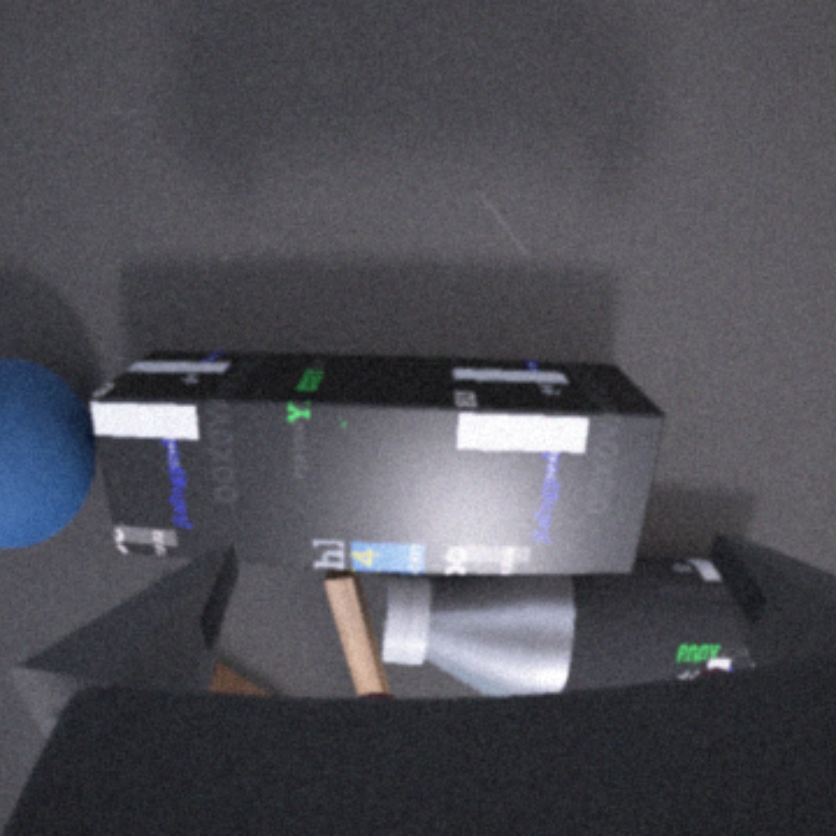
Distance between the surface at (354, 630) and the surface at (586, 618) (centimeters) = 9 cm
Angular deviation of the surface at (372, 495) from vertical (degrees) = 90°
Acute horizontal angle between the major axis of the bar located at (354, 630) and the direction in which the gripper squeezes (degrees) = 82°
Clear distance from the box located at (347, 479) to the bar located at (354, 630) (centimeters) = 3 cm
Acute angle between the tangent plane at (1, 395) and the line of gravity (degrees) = 24°
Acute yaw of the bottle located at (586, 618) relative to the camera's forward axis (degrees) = 84°
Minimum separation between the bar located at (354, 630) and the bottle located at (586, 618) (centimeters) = 1 cm
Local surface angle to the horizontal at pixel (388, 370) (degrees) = 90°
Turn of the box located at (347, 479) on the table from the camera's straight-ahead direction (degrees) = 89°
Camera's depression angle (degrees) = 69°
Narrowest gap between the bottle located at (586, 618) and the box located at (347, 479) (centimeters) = 1 cm
